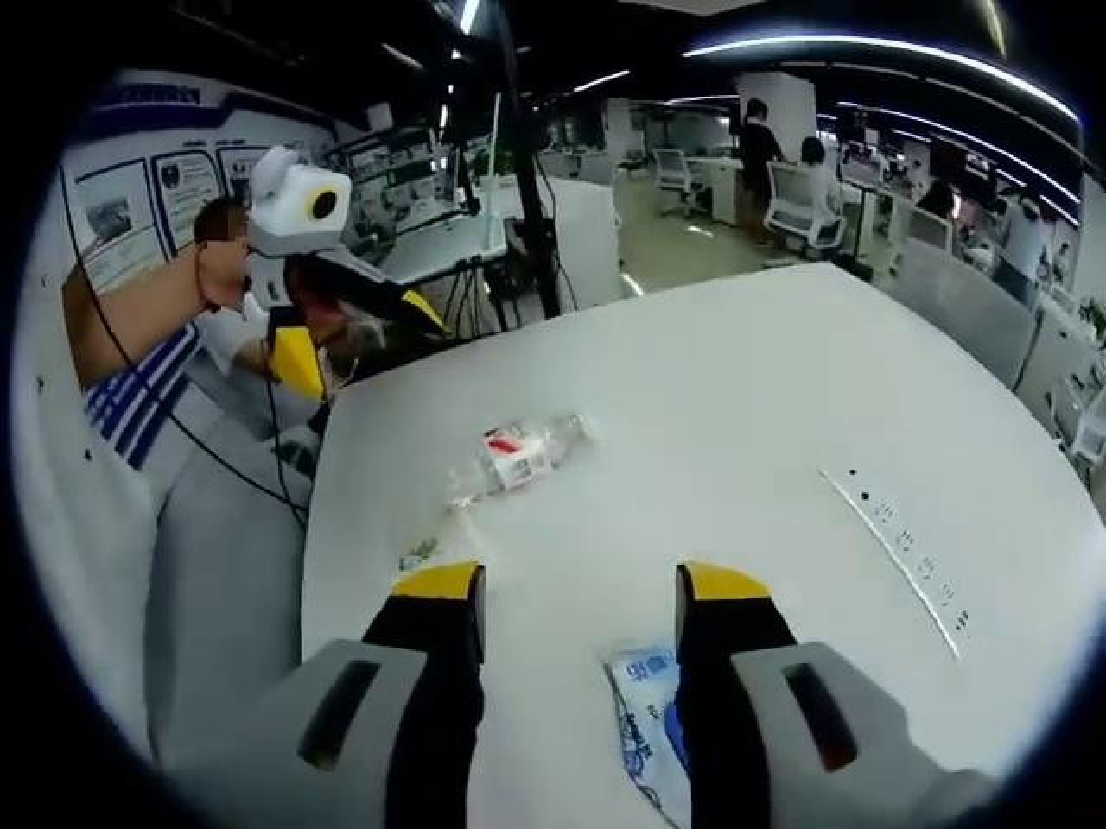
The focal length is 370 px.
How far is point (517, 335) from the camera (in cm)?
59.8
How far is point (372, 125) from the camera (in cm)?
295.2
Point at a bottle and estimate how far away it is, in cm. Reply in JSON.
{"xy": [524, 449], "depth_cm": 33.5}
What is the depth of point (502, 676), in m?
0.22
